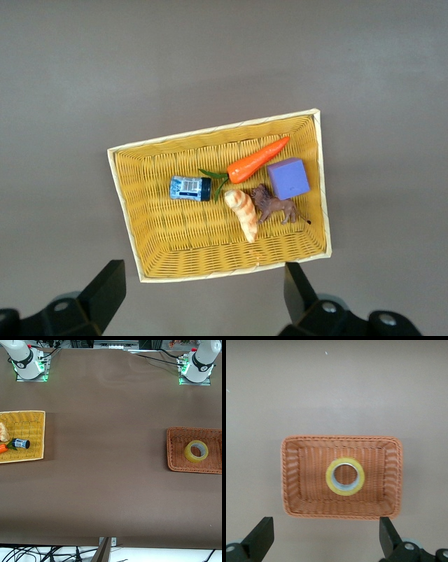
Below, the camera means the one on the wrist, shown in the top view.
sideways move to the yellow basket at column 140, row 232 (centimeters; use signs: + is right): -15.8
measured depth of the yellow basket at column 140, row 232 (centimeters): 55.0
